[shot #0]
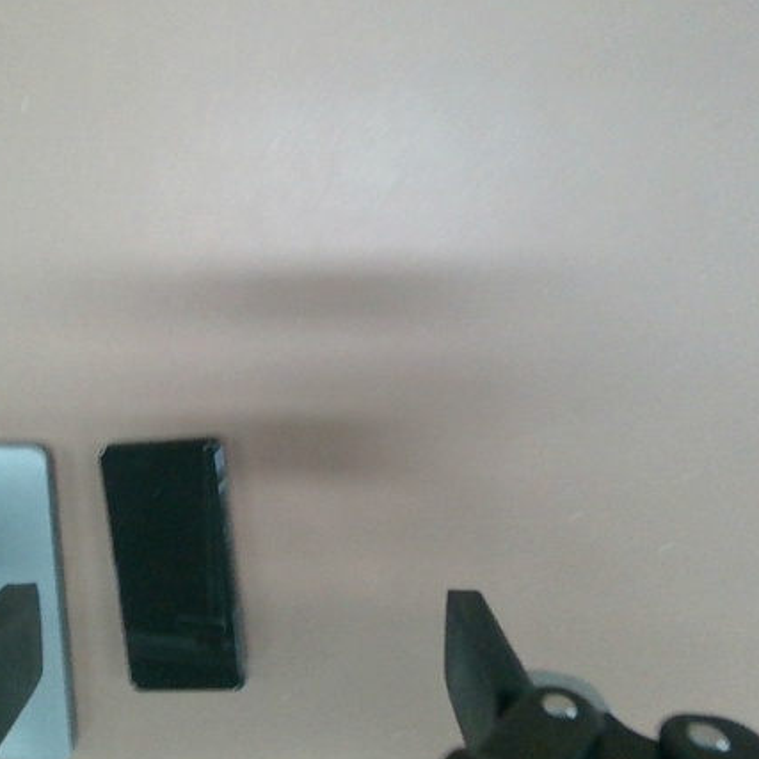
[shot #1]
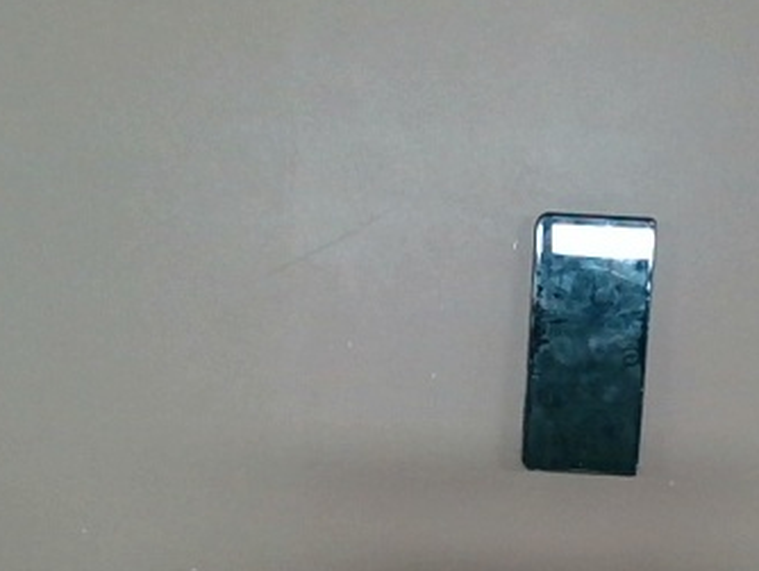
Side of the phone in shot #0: left.
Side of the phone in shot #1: right.
